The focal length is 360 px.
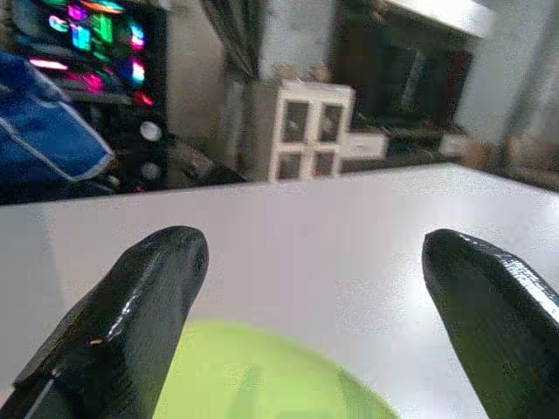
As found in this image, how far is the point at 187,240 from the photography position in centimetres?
9.1

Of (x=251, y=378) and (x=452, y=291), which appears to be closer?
(x=452, y=291)

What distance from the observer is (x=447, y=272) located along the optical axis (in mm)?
90

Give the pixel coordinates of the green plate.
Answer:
(279, 375)

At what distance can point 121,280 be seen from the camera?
2.68 inches

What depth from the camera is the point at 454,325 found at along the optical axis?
3.47 inches

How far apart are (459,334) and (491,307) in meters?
0.016

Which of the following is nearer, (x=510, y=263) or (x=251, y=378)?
(x=510, y=263)

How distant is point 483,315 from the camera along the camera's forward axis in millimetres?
76

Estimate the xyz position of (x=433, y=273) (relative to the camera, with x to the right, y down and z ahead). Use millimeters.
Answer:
(42, 17, 97)

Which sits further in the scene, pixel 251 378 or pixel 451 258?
pixel 251 378

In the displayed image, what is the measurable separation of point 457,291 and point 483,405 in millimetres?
24

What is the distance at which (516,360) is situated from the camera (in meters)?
0.067

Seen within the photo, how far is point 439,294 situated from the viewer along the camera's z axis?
0.095m

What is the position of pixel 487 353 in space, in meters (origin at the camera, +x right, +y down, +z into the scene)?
(0.044, 0.030, 0.075)

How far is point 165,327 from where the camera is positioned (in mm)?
75

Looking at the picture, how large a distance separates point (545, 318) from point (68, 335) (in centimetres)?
8.2

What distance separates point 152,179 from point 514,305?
1.007 m
